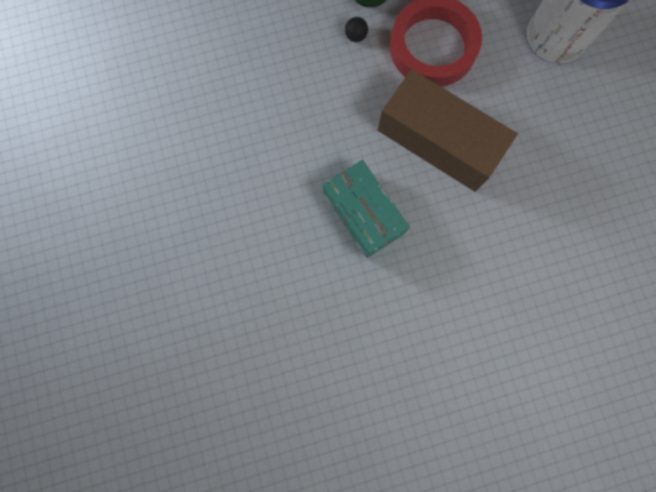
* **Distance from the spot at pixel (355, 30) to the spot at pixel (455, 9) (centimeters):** 12.1
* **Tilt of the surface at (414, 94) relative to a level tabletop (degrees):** 0
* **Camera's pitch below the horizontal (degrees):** 80
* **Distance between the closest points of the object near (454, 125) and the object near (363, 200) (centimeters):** 5.1
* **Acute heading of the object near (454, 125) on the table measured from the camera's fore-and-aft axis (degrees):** 52
